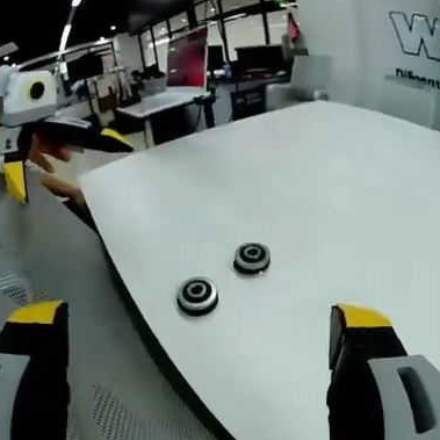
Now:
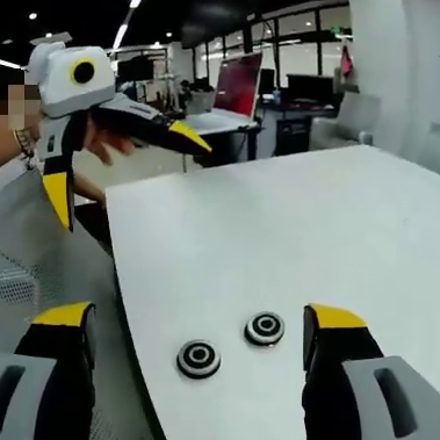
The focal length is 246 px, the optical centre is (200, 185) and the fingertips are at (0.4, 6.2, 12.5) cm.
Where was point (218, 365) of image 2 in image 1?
[216, 297]
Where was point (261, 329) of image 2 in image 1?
[249, 257]
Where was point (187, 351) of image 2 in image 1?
[185, 289]
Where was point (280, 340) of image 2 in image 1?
[268, 267]
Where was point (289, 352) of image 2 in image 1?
[280, 276]
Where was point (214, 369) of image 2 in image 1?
[213, 302]
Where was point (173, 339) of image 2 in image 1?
[169, 284]
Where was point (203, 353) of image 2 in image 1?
[200, 288]
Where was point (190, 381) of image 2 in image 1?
[194, 318]
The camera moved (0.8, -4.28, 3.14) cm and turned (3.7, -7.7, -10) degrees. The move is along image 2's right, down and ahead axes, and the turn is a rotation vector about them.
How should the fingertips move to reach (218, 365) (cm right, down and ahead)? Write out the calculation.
Same point in image 1: (216, 297)
Lens distortion: too large to triangulate
Depth ≈ 19.5 cm
Right of the camera ≈ 1.8 cm
Down from the camera ≈ 17.8 cm
Offset = (right, down, depth) − fingertips = (1.8, 17.8, 19.5) − (0.4, 6.2, 12.5) = (1.4, 11.6, 7.0) cm
Is that point where the fingertips would close? no
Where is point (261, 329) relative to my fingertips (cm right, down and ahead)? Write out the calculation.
Same point in image 1: (249, 257)
Lens distortion: too large to triangulate
Depth ≈ 22.5 cm
Right of the camera ≈ 6.6 cm
Down from the camera ≈ 15.3 cm
Offset = (right, down, depth) − fingertips = (6.6, 15.3, 22.5) − (0.4, 6.2, 12.5) = (6.2, 9.1, 10.0) cm
Is that point where the fingertips would close? no
